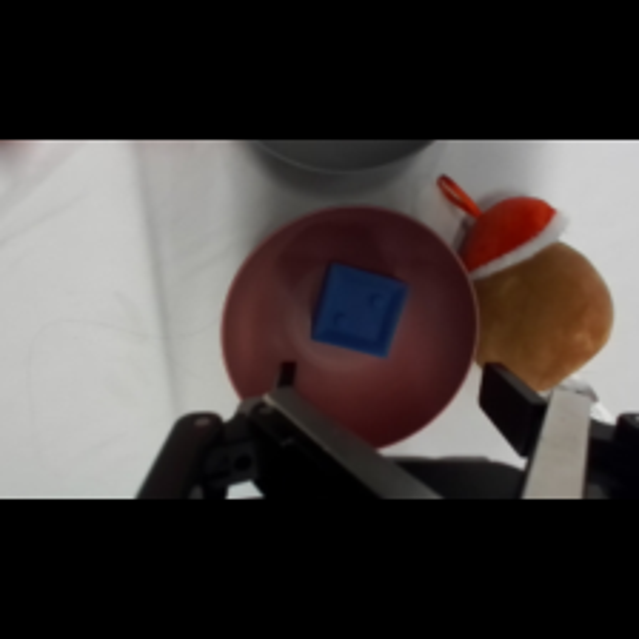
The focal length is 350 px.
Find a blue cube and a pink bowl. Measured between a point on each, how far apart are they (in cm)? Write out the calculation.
Blue cube: at (358, 309), depth: about 25.1 cm
Pink bowl: at (258, 306), depth: about 25.3 cm
Gap in the image plane: about 7.3 cm
Depth gap = 25.3 - 25.1 = 0.2 cm
Distance = sqrt(gap in the image plane^2 + depth gap^2) = sqrt(7.3^2 + 0.2^2) = 7.3 cm
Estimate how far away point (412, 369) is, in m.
0.267
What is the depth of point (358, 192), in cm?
26.1
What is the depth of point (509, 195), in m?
0.267
